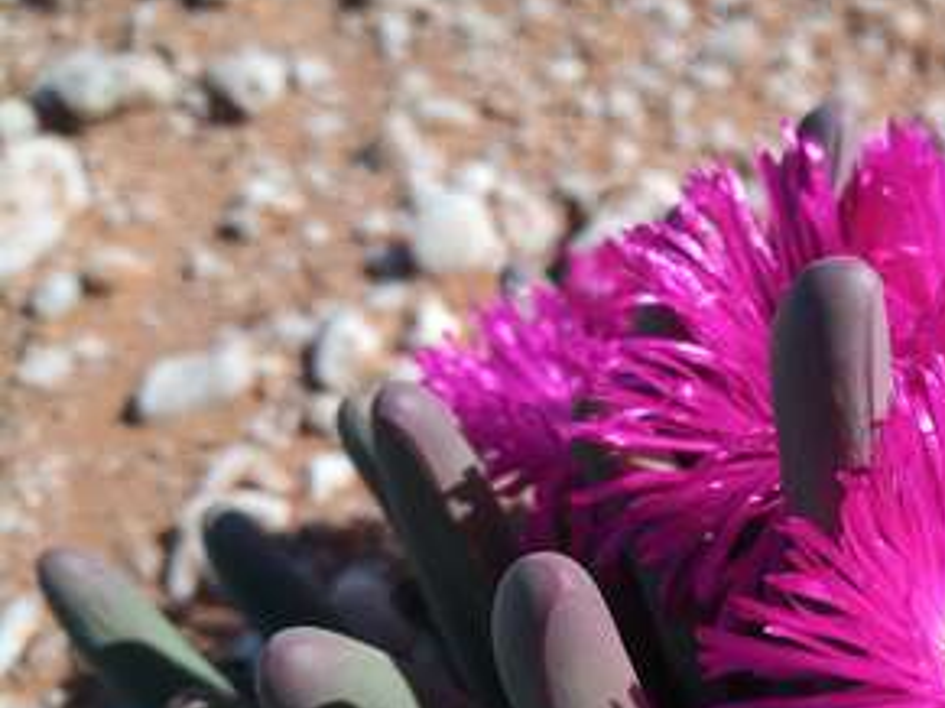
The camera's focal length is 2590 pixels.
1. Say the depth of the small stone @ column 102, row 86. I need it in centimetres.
35 centimetres
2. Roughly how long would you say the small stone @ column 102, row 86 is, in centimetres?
2 centimetres
